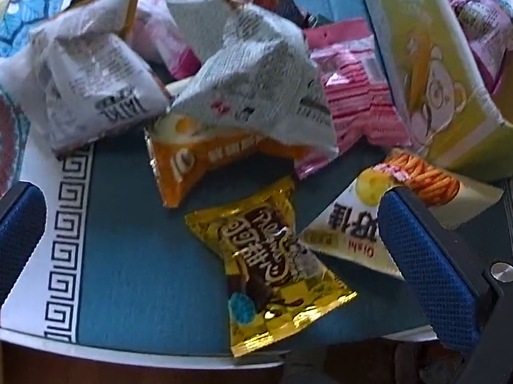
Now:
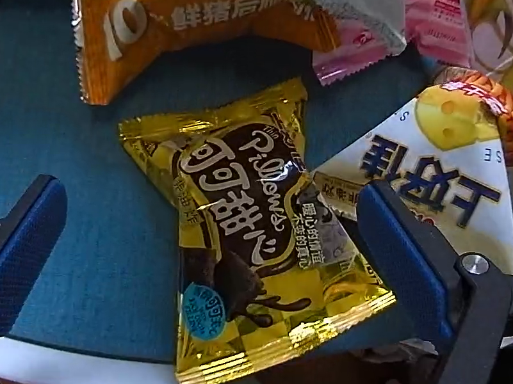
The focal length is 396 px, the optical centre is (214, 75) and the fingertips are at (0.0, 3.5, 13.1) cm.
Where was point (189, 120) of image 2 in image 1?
[225, 209]
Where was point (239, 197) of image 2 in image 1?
[254, 245]
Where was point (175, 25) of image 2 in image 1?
[211, 159]
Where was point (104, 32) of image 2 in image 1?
[171, 167]
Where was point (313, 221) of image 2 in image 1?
[296, 255]
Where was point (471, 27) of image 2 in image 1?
[410, 116]
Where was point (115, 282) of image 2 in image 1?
[190, 304]
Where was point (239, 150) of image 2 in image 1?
[253, 222]
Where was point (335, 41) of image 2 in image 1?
[304, 152]
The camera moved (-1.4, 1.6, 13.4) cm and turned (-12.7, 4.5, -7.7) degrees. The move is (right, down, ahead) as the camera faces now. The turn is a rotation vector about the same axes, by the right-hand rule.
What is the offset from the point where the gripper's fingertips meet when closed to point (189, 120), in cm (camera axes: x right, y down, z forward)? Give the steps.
Same point in image 1: (225, 209)
Lens distortion: small
Corrected for the turn = (225, 209) rotated by (12.7, -4.5, 7.7) degrees = (183, 115)
Parallax in x = 183 − 189 = -6 px, too small to triangulate
Depth ≈ 17.8 cm
Right of the camera = (x − centre x) × depth ÷ focal length = (189 − 214) × 17.8 ÷ 396 = -1.1 cm
Down from the camera = (y − centre y) × depth ÷ focal length = (120 − 75) × 17.8 ÷ 396 = 2.0 cm
From the fingertips = (right, down, depth) − fingertips = (-1.1, 2.0, 17.8) − (0.0, 3.5, 13.1) = (-1.1, -1.5, 4.7) cm
Between the fingers? no
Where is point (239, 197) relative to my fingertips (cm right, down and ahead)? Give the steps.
Same point in image 1: (254, 245)
Lens distortion: too large to triangulate
Depth ≈ 13.8 cm
Right of the camera ≈ 0.9 cm
Down from the camera ≈ 4.4 cm
From the fingertips = (right, down, depth) − fingertips = (0.9, 4.4, 13.8) − (0.0, 3.5, 13.1) = (0.9, 0.9, 0.7) cm
Between the fingers? maybe
